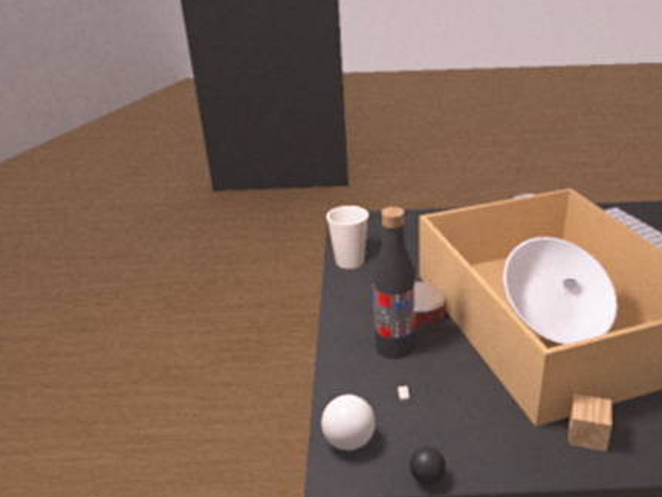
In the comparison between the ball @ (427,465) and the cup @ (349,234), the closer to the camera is the ball.
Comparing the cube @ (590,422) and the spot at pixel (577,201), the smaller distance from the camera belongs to the cube @ (590,422).
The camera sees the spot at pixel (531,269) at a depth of 99.1 centimeters.
